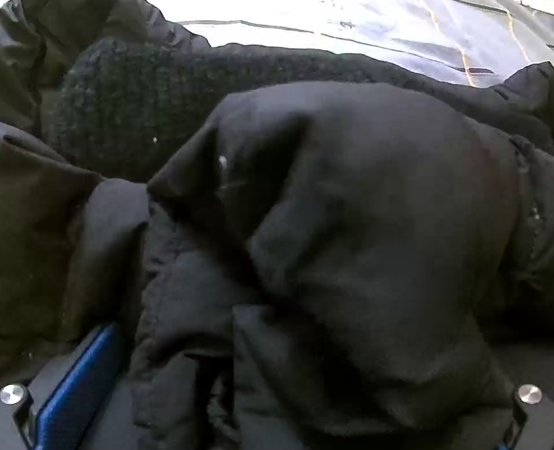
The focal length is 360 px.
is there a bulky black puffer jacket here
Yep.

